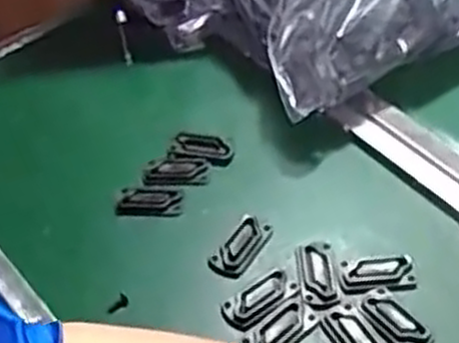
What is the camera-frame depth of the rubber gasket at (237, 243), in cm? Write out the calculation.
Edge pixels: (262, 223), (218, 275)
Physical span parallel to the image plane ~ 4.4 cm
Apparent span = sqrt((262 - 218)**2 + (275 - 223)**2) = 68 px
Focal length ~ 800 px
Depth = focal length * physical span / apparent span = 800 * 4.4 / 68 = 51.8 cm
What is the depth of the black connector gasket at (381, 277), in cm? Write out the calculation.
Edge pixels: (339, 278), (413, 271)
Physical span parallel to the image plane ~ 4.6 cm
Apparent span = sqrt((413 - 339)**2 + (278 - 271)**2) = 74 px
Depth = focal length * physical span / apparent span = 800 * 4.6 / 74 = 49.7 cm
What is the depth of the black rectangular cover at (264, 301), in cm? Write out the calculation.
Edge pixels: (224, 321), (297, 283)
Physical span parallel to the image plane ~ 5.0 cm
Apparent span = sqrt((297 - 224)**2 + (321 - 283)**2) = 82 px
Depth = focal length * physical span / apparent span = 800 * 5.0 / 82 = 48.8 cm
